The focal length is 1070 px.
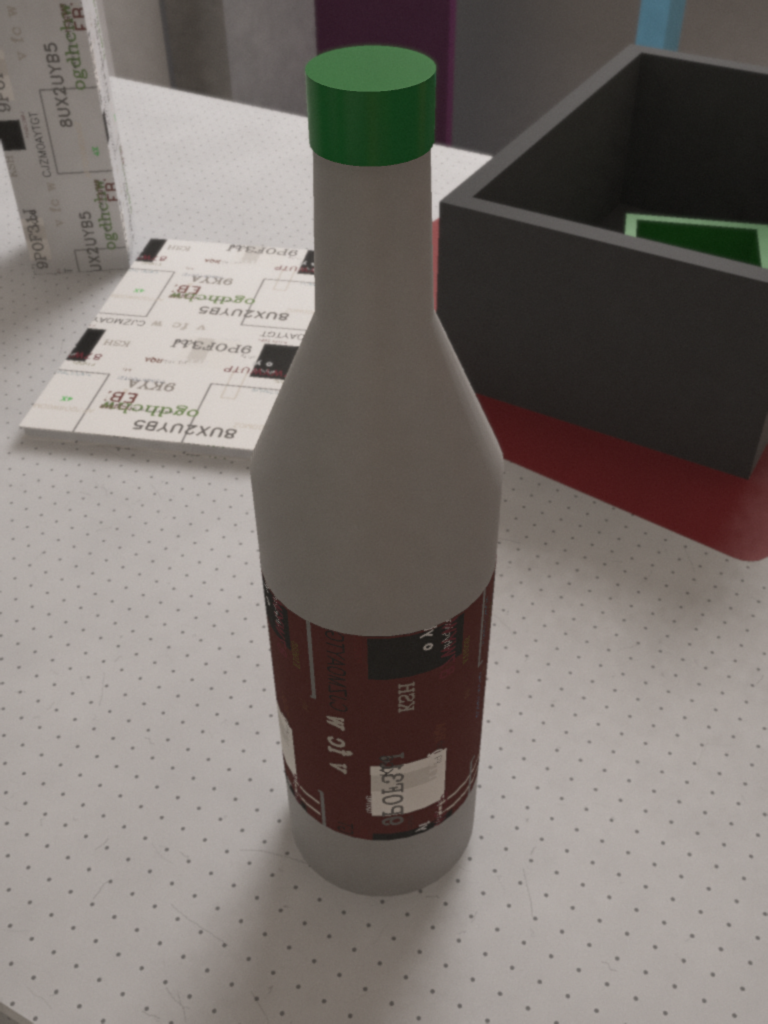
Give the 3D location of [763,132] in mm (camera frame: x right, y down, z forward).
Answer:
(272, -272, 768)

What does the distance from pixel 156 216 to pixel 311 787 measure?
0.60 m

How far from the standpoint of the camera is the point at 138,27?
6.260ft

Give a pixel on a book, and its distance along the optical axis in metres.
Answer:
[183,352], 0.688 metres

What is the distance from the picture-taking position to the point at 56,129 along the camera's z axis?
2.351ft

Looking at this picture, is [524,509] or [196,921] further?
[524,509]

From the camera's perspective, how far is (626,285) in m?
0.57

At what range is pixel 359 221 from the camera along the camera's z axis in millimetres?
255

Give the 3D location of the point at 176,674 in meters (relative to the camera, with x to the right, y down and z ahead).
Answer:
(-0.097, 0.076, 0.501)

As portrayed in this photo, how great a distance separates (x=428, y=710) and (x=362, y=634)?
0.04 m

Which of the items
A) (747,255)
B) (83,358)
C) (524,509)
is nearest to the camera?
(524,509)

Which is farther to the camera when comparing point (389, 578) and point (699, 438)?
point (699, 438)

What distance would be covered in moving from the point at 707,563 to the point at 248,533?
0.788ft

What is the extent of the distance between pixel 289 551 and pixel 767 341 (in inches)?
13.49

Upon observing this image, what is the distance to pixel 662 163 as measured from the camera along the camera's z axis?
82.0cm

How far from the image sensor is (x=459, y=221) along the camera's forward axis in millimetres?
601

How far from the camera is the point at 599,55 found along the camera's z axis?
3.23 metres

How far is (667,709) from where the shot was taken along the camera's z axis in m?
0.48
